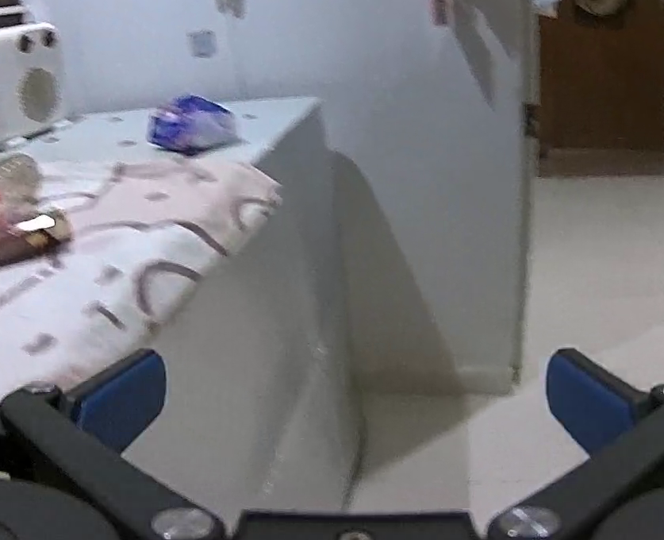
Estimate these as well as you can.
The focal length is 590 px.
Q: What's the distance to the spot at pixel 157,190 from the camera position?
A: about 64.7 cm
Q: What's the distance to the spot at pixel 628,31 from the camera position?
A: about 271.4 cm
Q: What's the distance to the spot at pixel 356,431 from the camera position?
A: about 124.9 cm
